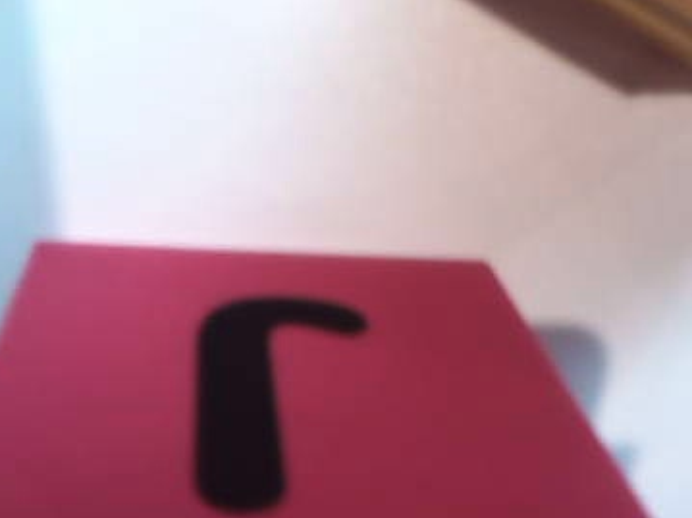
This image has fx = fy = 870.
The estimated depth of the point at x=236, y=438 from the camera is 6.4 cm.
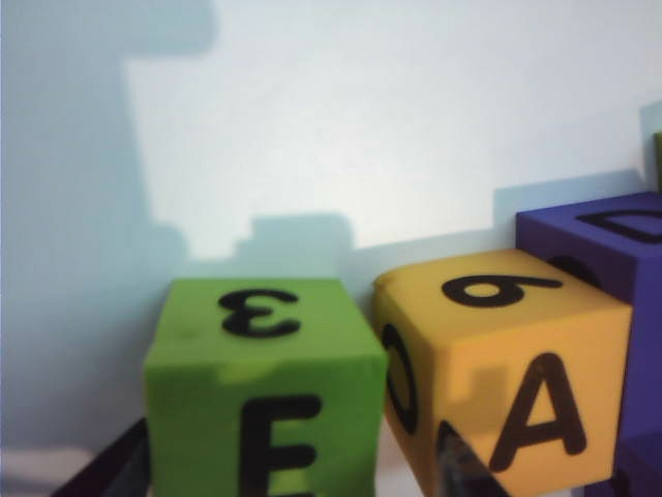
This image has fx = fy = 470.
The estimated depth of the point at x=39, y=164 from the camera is 11.7 cm.
